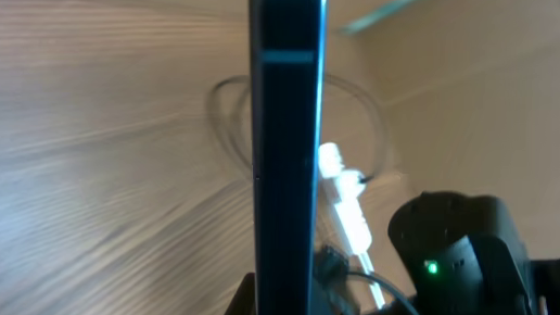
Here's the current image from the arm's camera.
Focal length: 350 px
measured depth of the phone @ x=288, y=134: 2.1 inches
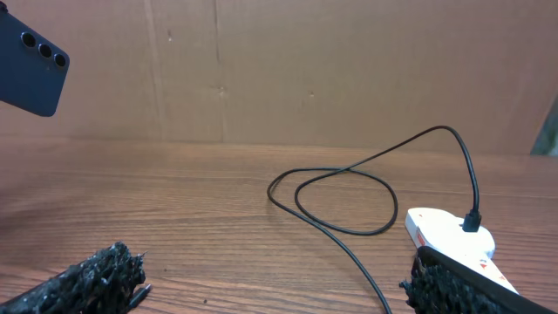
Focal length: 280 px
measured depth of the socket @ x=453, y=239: 12.3 inches
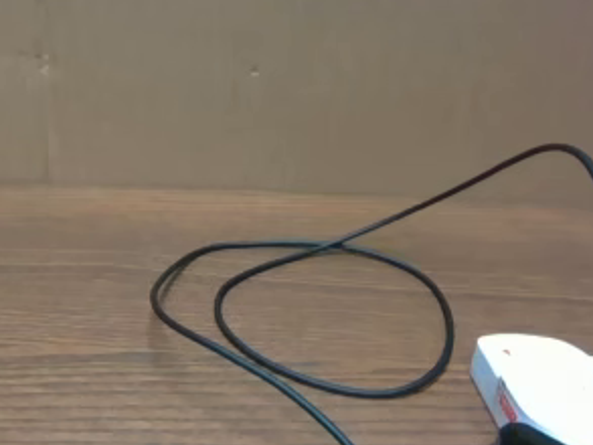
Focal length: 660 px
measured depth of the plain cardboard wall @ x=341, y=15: 22.5 inches
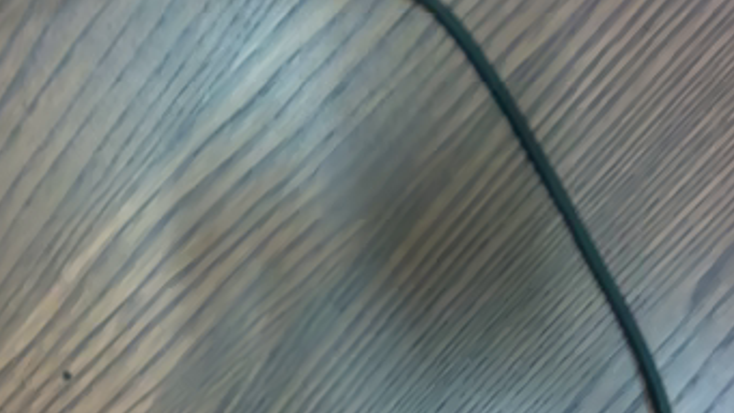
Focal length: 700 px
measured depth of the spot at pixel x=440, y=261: 9.6 inches
